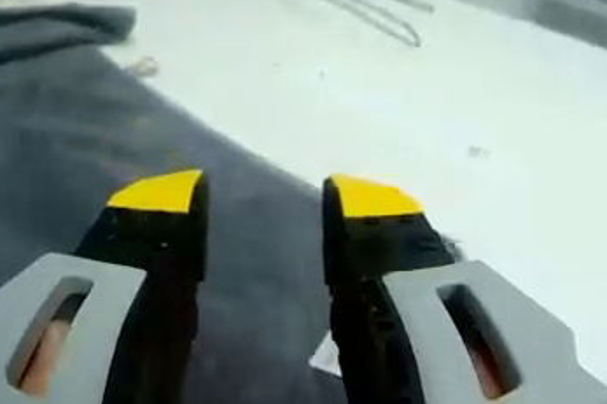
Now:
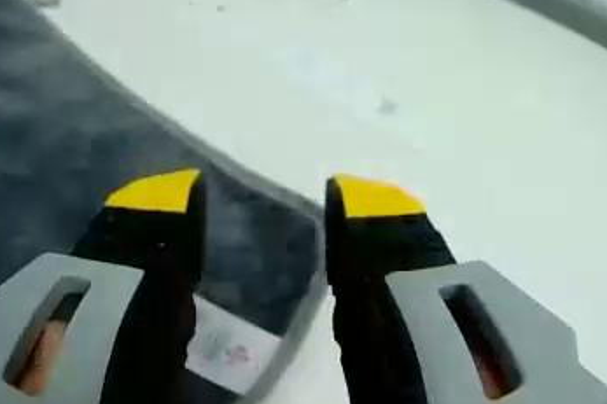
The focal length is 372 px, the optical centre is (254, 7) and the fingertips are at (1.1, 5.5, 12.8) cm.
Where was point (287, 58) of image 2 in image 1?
[381, 113]
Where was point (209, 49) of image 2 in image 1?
[311, 111]
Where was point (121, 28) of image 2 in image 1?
[226, 96]
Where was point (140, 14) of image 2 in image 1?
[239, 81]
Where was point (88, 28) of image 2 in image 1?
[195, 98]
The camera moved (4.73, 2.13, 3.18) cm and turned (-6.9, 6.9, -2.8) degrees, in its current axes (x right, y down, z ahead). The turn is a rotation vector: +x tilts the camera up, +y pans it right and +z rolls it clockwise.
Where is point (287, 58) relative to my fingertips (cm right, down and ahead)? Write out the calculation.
Same point in image 1: (381, 113)
Lens distortion: too large to triangulate
Depth ≈ 33.1 cm
Right of the camera = (x - centre x) * depth / focal length = (287 - 254) * 33.1 / 372 = 2.9 cm
Down from the camera = (y - centre y) * depth / focal length = (58 - 7) * 33.1 / 372 = 4.5 cm
From the fingertips = (right, down, depth) - fingertips = (2.9, 4.5, 33.1) - (1.1, 5.5, 12.8) = (1.8, -1.0, 20.3) cm
Between the fingers? no
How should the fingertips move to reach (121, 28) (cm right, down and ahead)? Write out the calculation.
Same point in image 1: (226, 96)
Lens distortion: too large to triangulate
Depth ≈ 32.7 cm
Right of the camera ≈ -12.3 cm
Down from the camera ≈ 2.0 cm
From the fingertips = (right, down, depth) - fingertips = (-12.3, 2.0, 32.7) - (1.1, 5.5, 12.8) = (-13.4, -3.5, 19.9) cm
Between the fingers? no
